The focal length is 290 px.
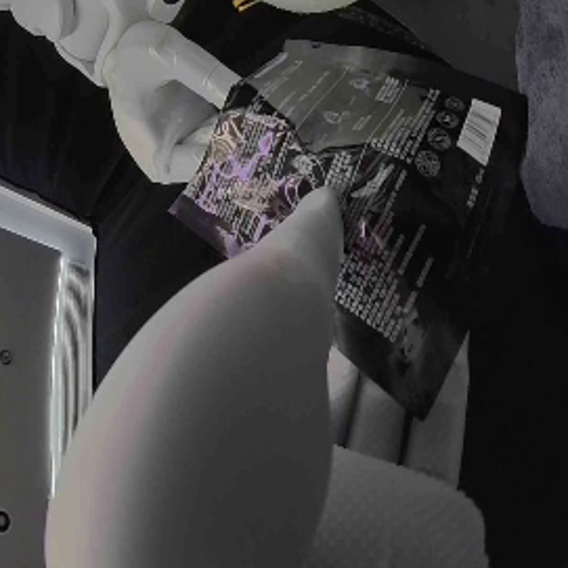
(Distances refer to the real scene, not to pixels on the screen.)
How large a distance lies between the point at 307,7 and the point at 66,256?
1.573 metres

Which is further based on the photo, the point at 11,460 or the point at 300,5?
the point at 11,460

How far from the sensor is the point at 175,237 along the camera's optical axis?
0.965m

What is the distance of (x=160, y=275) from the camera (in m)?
0.975

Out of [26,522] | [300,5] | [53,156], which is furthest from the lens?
[53,156]

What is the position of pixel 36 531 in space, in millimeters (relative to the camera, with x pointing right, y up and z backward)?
(-954, -808, -684)

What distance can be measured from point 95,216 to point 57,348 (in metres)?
0.672

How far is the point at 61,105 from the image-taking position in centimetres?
92.2

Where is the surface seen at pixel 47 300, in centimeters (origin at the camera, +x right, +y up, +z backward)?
(-113.9, -6.0, -107.4)

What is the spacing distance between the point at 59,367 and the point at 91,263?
0.522 meters

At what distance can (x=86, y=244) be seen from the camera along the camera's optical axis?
4.434 ft

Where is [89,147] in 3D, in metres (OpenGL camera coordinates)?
(-0.926, 0.546, -1.116)

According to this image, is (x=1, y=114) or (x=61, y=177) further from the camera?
(x=61, y=177)

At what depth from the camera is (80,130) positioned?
1045 millimetres

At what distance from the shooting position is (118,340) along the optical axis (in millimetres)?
1064

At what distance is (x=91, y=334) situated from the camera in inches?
47.60

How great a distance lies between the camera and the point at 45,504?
76.6 cm

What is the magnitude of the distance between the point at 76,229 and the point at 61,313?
17.07 inches

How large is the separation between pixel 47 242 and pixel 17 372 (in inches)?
22.89

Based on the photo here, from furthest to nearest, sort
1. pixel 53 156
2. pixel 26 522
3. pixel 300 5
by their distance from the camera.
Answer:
pixel 53 156 > pixel 26 522 > pixel 300 5

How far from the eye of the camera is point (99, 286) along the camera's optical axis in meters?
1.260

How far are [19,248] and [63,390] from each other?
2.065 ft

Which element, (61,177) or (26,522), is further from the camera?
(61,177)
